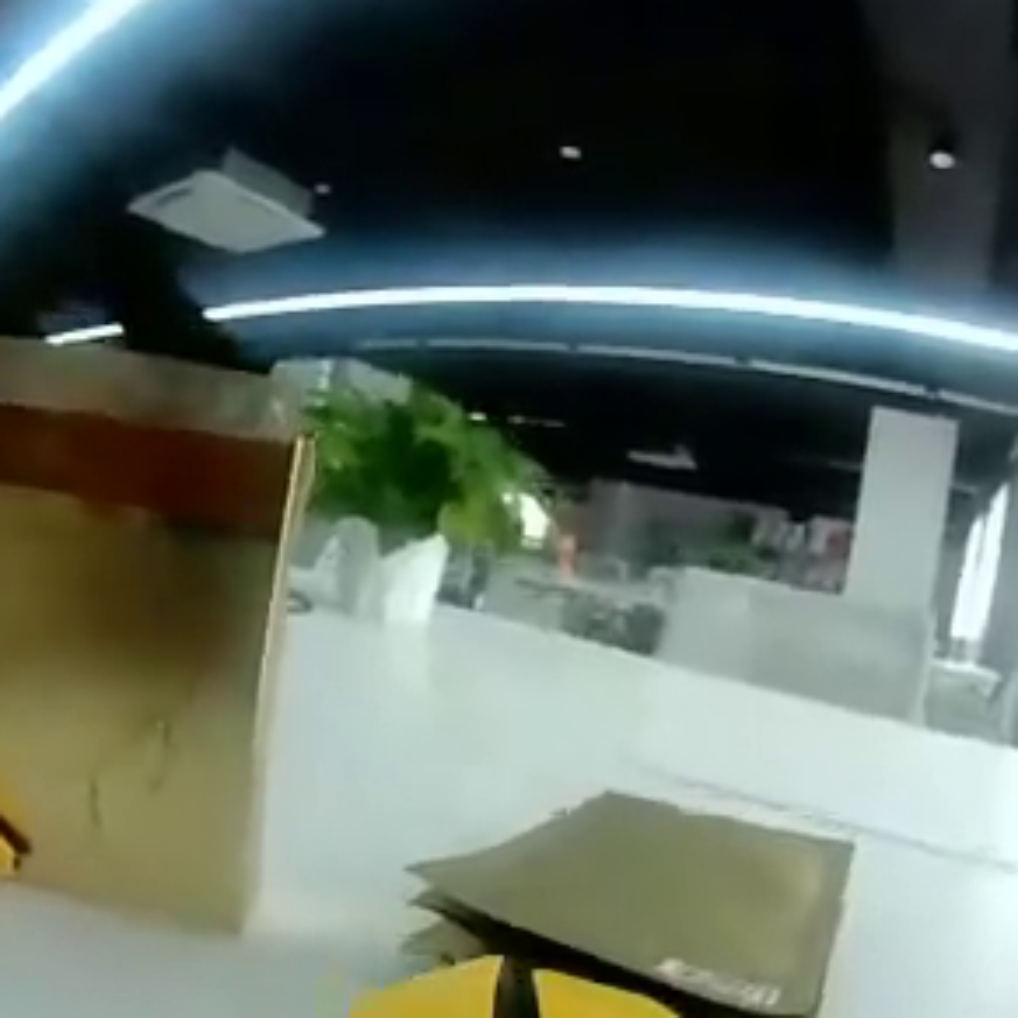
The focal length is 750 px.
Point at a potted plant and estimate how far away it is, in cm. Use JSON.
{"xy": [414, 467], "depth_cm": 90.3}
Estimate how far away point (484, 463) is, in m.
0.920
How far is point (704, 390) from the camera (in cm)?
567.1
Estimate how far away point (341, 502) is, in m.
0.904
